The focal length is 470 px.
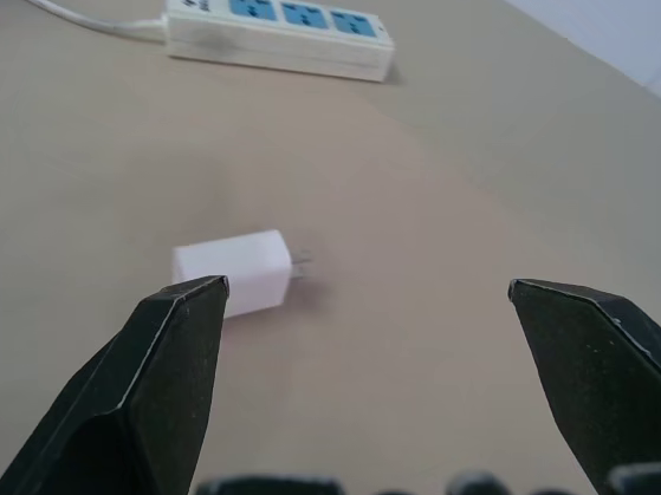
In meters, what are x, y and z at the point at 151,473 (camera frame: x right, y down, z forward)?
(-0.024, 0.031, 0.063)

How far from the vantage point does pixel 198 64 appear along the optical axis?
1.138ft

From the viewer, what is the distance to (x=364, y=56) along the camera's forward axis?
373 millimetres

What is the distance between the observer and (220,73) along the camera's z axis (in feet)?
1.143

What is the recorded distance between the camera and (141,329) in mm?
70

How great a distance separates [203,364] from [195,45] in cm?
31.3

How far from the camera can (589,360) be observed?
0.076m

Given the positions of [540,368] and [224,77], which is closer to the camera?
[540,368]

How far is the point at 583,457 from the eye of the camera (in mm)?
77

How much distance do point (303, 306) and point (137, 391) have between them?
17.5 centimetres

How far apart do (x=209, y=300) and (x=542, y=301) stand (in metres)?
0.065

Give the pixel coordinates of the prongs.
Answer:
(303, 260)

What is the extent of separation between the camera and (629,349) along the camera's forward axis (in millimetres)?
66

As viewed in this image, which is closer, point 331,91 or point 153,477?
point 153,477

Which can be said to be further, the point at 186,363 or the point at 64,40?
the point at 64,40

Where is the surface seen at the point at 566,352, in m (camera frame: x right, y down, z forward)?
(0.042, 0.019, 0.082)

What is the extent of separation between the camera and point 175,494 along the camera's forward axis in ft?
0.223
